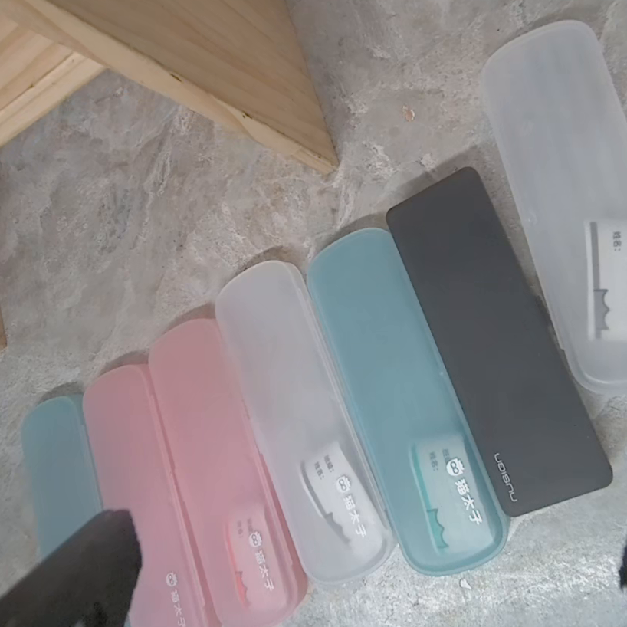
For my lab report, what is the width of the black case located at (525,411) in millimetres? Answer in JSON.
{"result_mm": 70}
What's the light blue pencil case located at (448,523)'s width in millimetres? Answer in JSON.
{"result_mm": 77}
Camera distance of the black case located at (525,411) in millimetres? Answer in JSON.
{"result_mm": 318}
